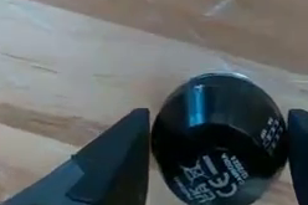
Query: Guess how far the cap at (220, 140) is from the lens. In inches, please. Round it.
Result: 4
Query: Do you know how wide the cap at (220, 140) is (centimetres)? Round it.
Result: 3
